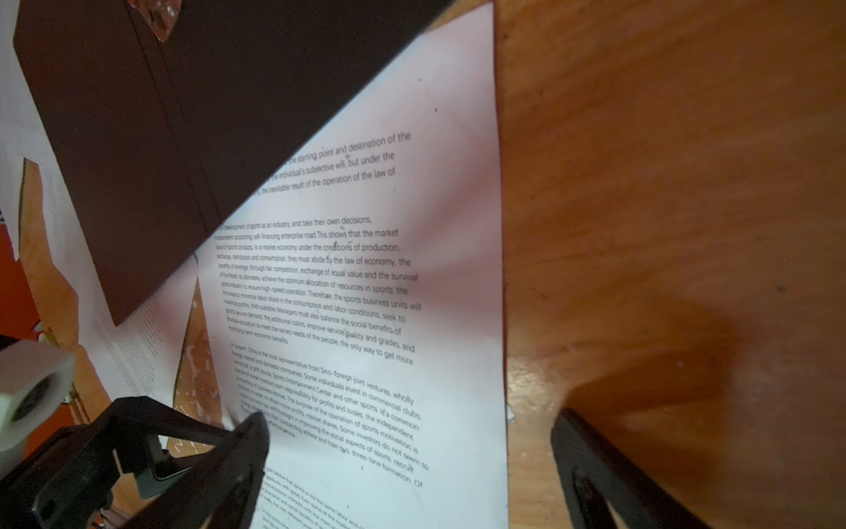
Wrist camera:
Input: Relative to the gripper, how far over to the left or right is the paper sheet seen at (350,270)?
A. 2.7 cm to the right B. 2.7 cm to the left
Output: B.
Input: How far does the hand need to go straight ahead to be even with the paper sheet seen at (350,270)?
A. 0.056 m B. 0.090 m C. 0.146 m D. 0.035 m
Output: A.
